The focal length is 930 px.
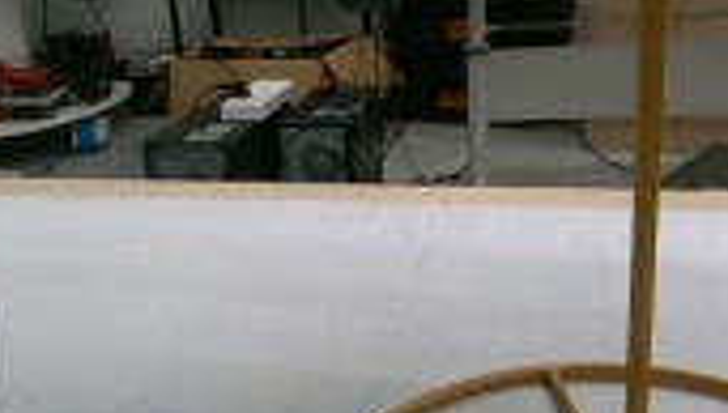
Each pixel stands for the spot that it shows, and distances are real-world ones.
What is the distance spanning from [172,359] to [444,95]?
2.597 m

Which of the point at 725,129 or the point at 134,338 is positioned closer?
the point at 134,338

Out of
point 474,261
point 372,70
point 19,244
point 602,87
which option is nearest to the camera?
point 474,261

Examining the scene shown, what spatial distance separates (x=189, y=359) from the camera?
0.325 meters

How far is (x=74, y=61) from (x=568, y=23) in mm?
1733

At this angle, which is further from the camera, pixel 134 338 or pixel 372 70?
pixel 372 70

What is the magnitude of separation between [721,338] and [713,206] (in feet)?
0.436

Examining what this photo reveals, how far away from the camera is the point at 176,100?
2718 millimetres

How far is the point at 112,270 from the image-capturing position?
403 millimetres

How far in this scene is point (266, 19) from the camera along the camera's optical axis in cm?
333.3

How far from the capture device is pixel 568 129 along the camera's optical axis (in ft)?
9.173

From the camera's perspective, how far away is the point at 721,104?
1882 mm

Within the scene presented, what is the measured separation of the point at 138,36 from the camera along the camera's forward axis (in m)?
3.460

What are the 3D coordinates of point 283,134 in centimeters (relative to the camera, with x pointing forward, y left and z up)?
(179.6, 16.0, 13.9)

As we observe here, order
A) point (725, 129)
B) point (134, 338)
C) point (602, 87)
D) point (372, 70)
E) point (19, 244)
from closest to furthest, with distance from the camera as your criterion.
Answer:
point (134, 338) < point (19, 244) < point (602, 87) < point (725, 129) < point (372, 70)

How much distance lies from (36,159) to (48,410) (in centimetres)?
271.7

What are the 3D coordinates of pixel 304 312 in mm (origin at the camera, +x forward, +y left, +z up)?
(355, 23, -41)

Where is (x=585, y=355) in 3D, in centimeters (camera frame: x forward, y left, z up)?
(31.5, -7.4, -5.0)

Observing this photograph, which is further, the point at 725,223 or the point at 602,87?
the point at 602,87

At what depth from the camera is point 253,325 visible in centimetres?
34.7

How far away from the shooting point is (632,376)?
21.2cm

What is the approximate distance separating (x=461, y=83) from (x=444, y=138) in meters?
0.266

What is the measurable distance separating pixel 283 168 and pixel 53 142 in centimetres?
140.9
